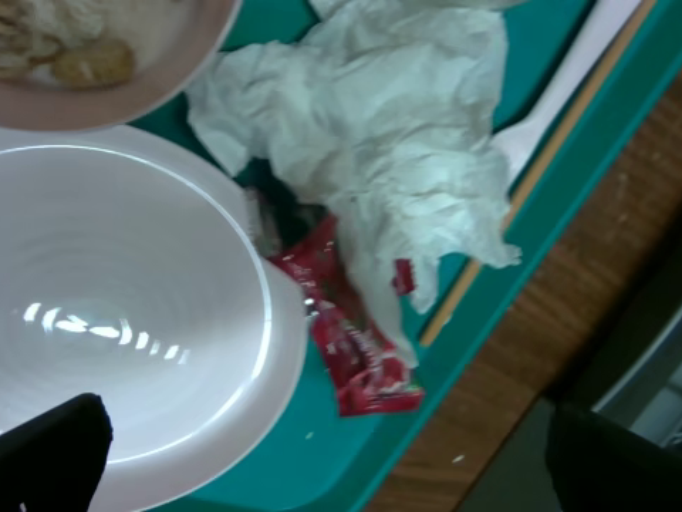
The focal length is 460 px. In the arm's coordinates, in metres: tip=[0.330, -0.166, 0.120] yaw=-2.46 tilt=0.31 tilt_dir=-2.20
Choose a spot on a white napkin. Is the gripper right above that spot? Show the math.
White napkin: at (361, 105)
Spot straight below the gripper: (247, 238)
Offset right in the picture ≈ 0.040 m
Offset up in the picture ≈ 0.056 m
Picture right, in the arm's axes = (cos(yaw), sin(yaw)) = (cos(-2.46), sin(-2.46)) = (-0.777, -0.630)
Picture up, in the arm's axes = (-sin(yaw), cos(yaw)) = (0.630, -0.777)
Move = offset right · picture right + offset up · picture up = 0.040 · (-0.777, -0.630) + 0.056 · (0.630, -0.777) = (0.004, -0.069) m
New position = tip + move = (0.330, -0.166) + (0.004, -0.069) = (0.334, -0.235) m
Length of the move = √(0.004² + (-0.069)²) = 0.069 m
Lined up (within 0.02 m)? 0.069 ≥ 0.02, so no
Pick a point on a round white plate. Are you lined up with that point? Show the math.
Round white plate: at (74, 279)
Spot straight below the gripper: (247, 238)
Offset right in the picture ≈ -0.072 m
Offset up in the picture ≈ -0.015 m
Picture right, in the arm's axes = (cos(yaw), sin(yaw)) = (cos(-2.46), sin(-2.46)) = (-0.777, -0.630)
Picture up, in the arm's axes = (-sin(yaw), cos(yaw)) = (0.630, -0.777)
Move = offset right · picture right + offset up · picture up = -0.072 · (-0.777, -0.630) + (-0.015) · (0.630, -0.777) = (0.046, 0.057) m
New position = tip + move = (0.330, -0.166) + (0.046, 0.057) = (0.376, -0.109) m
Length of the move = √(0.046² + 0.057²) = 0.073 m
Lined up (within 0.02 m)? 0.073 ≥ 0.02, so no
